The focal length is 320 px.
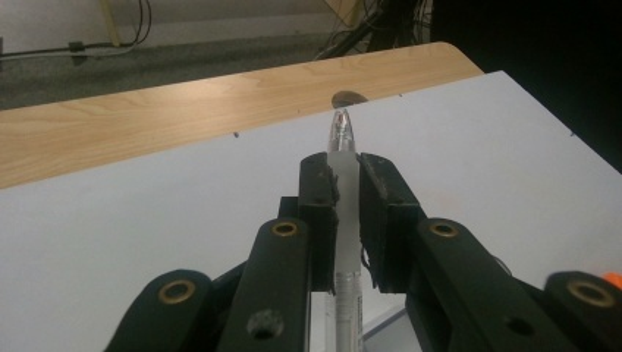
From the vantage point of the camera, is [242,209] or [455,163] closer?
[242,209]

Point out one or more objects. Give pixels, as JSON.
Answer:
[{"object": "slim clear-barrelled pen", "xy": [342, 138]}]

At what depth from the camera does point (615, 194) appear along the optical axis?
35.8 cm

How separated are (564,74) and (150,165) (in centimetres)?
74.1

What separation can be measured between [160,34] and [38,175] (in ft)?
4.750

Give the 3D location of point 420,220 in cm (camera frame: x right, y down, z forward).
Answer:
(2.7, 1.1, 7.9)

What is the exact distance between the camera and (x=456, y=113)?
0.381 meters

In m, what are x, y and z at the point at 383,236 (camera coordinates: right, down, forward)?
(0.018, 0.015, 0.080)

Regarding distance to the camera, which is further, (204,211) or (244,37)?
(244,37)

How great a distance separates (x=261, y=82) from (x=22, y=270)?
10.61 inches

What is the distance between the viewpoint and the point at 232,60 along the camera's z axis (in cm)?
146.0

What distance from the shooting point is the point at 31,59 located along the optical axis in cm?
120.6

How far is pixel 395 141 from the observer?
0.330 metres

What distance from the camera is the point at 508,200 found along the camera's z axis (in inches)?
12.44

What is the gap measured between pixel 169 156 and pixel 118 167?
3.8 cm

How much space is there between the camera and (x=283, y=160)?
28.6 centimetres

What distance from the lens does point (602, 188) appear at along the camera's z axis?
1.179 ft

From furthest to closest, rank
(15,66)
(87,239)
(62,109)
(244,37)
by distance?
(244,37) > (15,66) > (62,109) > (87,239)
